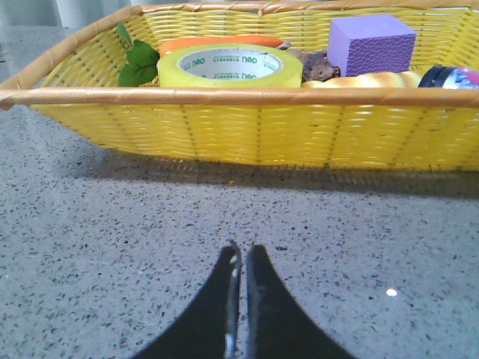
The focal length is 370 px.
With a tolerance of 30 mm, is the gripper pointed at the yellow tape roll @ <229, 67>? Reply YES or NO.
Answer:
NO
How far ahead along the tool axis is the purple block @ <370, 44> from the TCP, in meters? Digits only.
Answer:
0.240
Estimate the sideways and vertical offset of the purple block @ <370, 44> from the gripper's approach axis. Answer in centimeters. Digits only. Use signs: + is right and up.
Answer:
[11.5, 6.2]
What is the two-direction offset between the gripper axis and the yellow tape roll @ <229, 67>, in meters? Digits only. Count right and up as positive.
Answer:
[-0.009, 0.044]
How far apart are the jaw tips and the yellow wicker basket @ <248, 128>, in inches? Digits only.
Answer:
4.7
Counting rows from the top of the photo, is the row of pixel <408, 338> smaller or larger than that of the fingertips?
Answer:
larger
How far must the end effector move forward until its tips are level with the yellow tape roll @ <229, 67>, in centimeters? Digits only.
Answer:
23.2
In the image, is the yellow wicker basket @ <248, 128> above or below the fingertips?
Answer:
above
